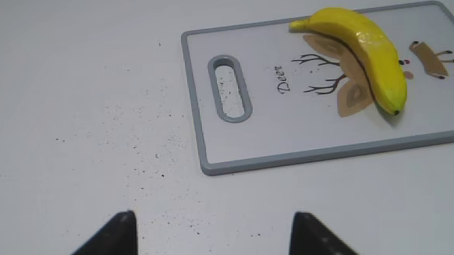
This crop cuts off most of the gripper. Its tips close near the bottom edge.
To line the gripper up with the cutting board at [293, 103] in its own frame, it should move 93 mm right and 40 mm down.
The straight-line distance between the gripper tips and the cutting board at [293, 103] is 333 mm.
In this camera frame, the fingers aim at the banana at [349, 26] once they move up.
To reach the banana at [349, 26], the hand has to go right.
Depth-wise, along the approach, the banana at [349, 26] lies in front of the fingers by 372 mm.
